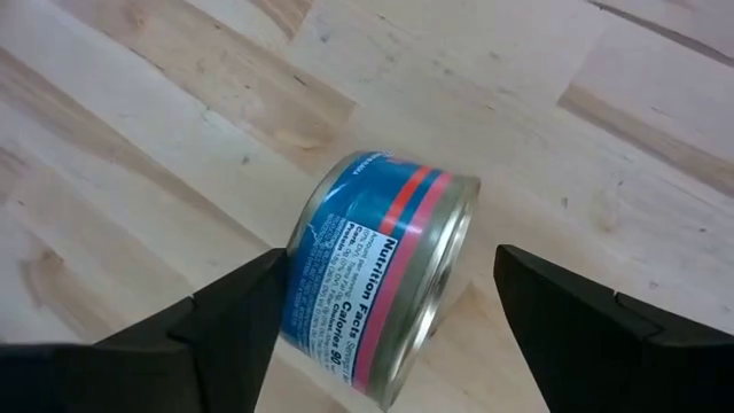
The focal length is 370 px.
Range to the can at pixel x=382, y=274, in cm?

9.9cm

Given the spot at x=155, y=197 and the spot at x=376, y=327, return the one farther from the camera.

the spot at x=155, y=197

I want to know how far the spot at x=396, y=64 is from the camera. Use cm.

18.1cm

